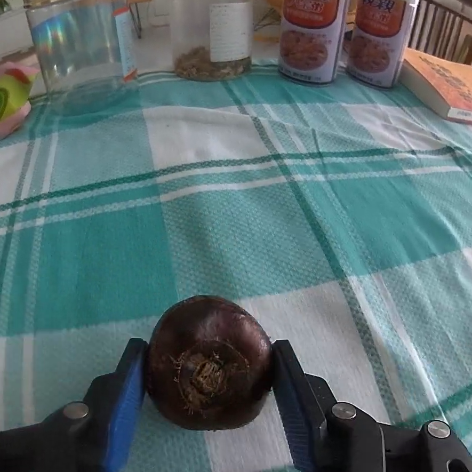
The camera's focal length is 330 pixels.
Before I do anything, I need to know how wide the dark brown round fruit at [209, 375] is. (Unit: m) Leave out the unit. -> 0.041
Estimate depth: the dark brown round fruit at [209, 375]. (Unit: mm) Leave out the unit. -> 99
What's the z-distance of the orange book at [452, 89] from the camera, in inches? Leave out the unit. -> 10.3
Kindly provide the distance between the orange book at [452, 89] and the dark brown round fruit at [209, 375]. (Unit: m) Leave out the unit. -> 0.401
